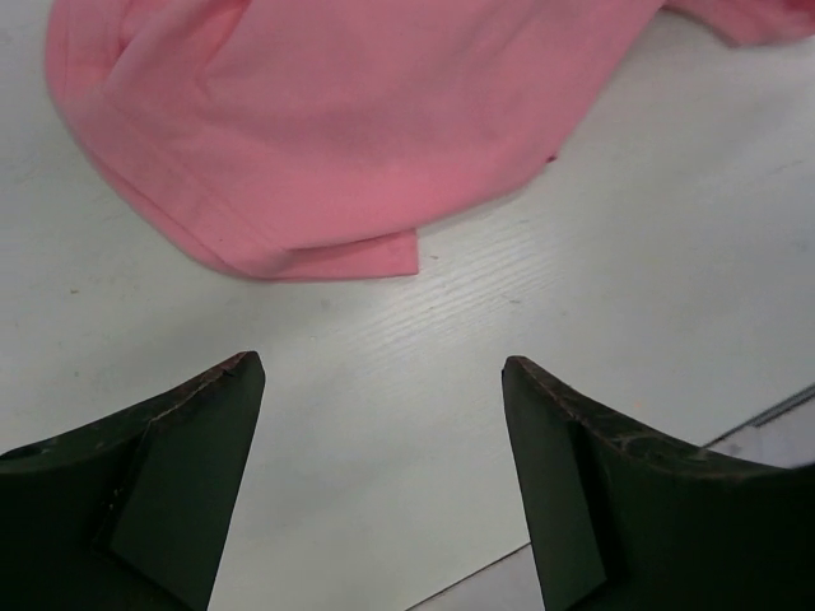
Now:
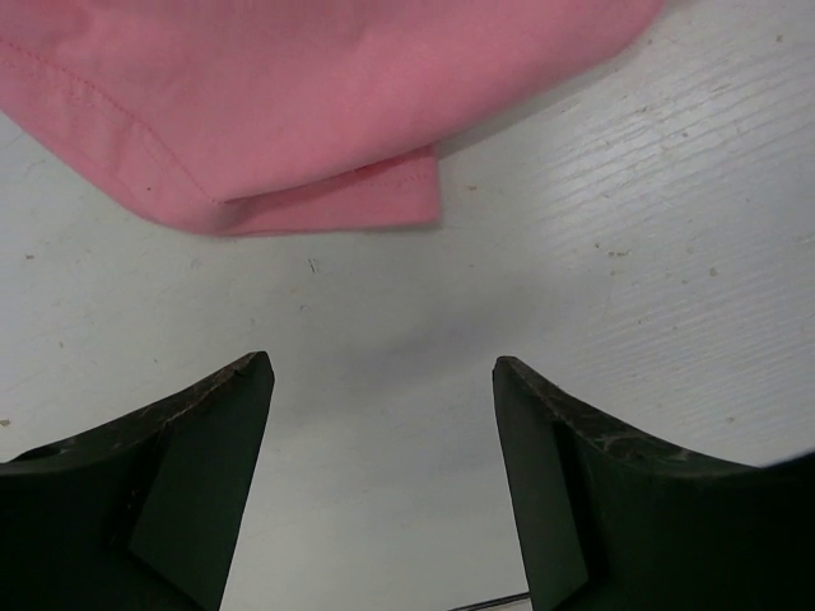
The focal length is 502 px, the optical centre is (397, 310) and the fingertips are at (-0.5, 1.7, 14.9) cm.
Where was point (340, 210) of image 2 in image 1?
[355, 264]
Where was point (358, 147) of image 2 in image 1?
[375, 224]
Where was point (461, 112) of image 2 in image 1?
[437, 209]
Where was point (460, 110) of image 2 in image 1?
[437, 209]
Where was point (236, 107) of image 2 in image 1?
[295, 193]
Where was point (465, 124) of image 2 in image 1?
[437, 217]
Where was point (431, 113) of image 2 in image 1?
[420, 208]
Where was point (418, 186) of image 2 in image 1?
[405, 252]
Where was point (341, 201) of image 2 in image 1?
[357, 258]
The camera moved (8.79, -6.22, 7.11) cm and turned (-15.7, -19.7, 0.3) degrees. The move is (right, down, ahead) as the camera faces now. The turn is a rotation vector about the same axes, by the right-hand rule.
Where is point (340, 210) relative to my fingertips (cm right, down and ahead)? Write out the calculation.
In image 1: (355, 264)
Lens distortion: small
Corrected for the turn = (355, 264) rotated by (15.7, 19.7, -0.3) degrees = (534, 112)
Disparity in x = 534 - 340 = 194 px
Pixels from centre = 534 - 397 = 137 px
Depth = (focal length * move right - pixels from centre * move ahead) / disparity = (502 * 8.79 - 137 * 7.11) / 194 = (4412.58 - 974.07) / 194 = 3438.51 / 194 = 17.7 cm
Right of the camera = (x - centre x) * depth / focal length = (340 - 397) * 17.7 / 502 = -2.0 cm
Down from the camera = (y - centre y) * depth / focal length = (210 - 310) * 17.7 / 502 = -3.5 cm
From the fingertips = (right, down, depth) - fingertips = (-2.0, -3.5, 17.7) - (-0.5, 1.7, 14.9) = (-1.5, -5.2, 2.8) cm
If I closed now, would that point be between the fingertips? no
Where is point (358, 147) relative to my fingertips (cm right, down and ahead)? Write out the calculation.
In image 1: (375, 224)
Lens distortion: small
Corrected for the turn = (375, 224) rotated by (15.7, 19.7, -0.3) degrees = (559, 61)
Disparity in x = 559 - 358 = 201 px
Pixels from centre = 559 - 397 = 162 px
Depth = (focal length * move right - pixels from centre * move ahead) / disparity = (502 * 8.79 - 162 * 7.11) / 201 = (4412.58 - 1151.82) / 201 = 3260.76 / 201 = 16.2 cm
Right of the camera = (x - centre x) * depth / focal length = (358 - 397) * 16.2 / 502 = -1.3 cm
Down from the camera = (y - centre y) * depth / focal length = (147 - 310) * 16.2 / 502 = -5.3 cm
From the fingertips = (right, down, depth) - fingertips = (-1.3, -5.3, 16.2) - (-0.5, 1.7, 14.9) = (-0.8, -7.0, 1.3) cm
If I closed now, would that point be between the fingertips? no
